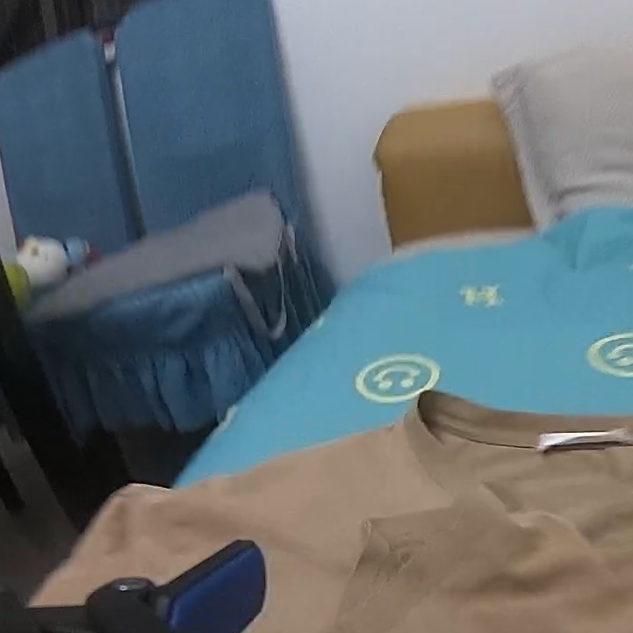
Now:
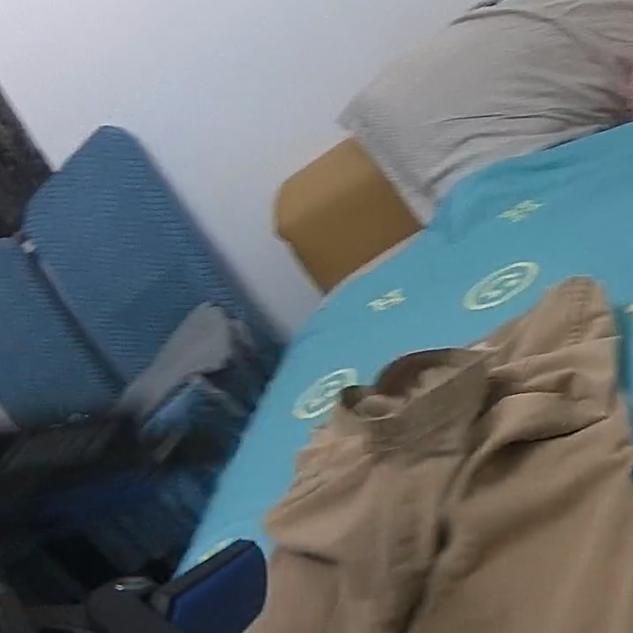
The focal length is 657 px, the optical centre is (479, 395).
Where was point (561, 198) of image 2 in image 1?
out of view
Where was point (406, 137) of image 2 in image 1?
[558, 132]
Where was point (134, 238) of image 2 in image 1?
[222, 93]
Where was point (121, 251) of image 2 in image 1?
[202, 100]
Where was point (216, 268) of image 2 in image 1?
[290, 161]
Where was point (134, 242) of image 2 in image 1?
[220, 98]
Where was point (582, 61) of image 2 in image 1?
out of view
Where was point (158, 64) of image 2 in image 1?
out of view
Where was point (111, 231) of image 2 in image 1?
[202, 75]
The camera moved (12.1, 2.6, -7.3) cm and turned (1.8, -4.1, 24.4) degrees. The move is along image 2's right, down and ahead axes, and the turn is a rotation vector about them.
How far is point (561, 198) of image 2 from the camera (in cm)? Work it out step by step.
In image 1: out of view, so can't triangulate
Estimated depth ≈ 71.2 cm
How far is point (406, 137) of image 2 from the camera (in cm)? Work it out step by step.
In image 1: (558, 132)
Lens distortion: too large to triangulate
Estimated depth ≈ 90.1 cm
